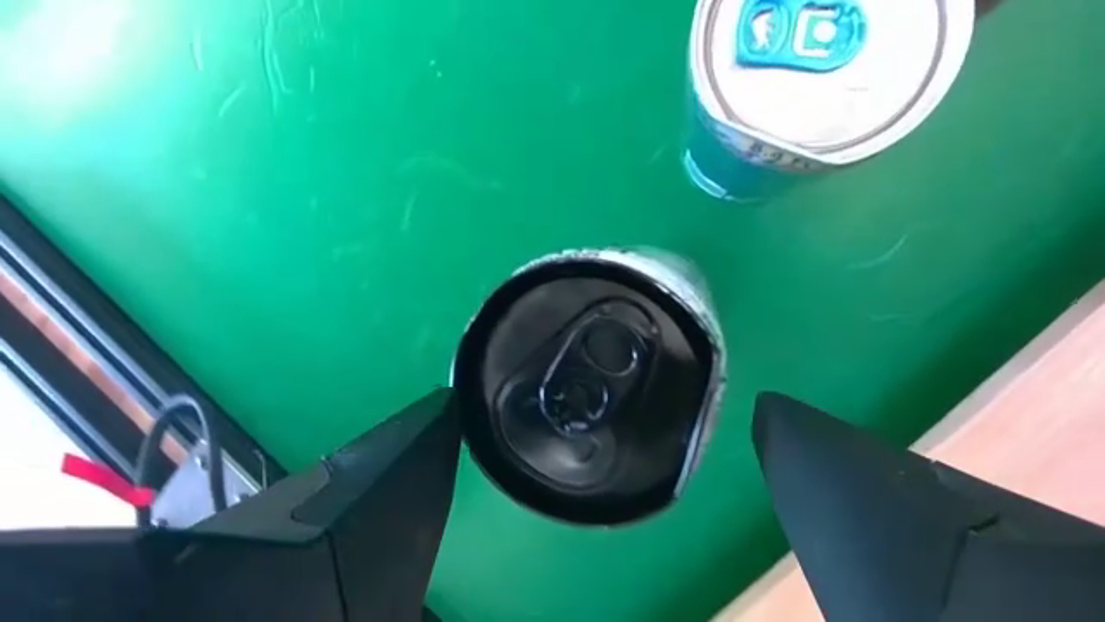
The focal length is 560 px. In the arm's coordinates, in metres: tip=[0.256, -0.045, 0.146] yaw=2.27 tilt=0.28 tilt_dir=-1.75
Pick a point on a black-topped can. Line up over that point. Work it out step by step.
Black-topped can: pixel (587, 412)
Spot straight below the gripper: (609, 413)
Error right in the image: about -0.004 m
Error up in the image: about 0.000 m
Image right, in the arm's axes = (cos(yaw), sin(yaw)) = (cos(2.27), sin(2.27)) = (-0.644, 0.765)
Image up, in the arm's axes = (-sin(yaw), cos(yaw)) = (-0.765, -0.644)
Move = error right * image right + error up * image up = -0.004 * (-0.644, 0.765) + 0.000 * (-0.765, -0.644) = (0.003, -0.003) m
Target = tip + move = (0.256, -0.045) + (0.003, -0.003) = (0.259, -0.048) m
Distance to move = sqrt(0.003^2 + (-0.003)^2) = 0.004 m
Lined up before moving (within 0.02 m)? 0.004 < 0.02, so yes
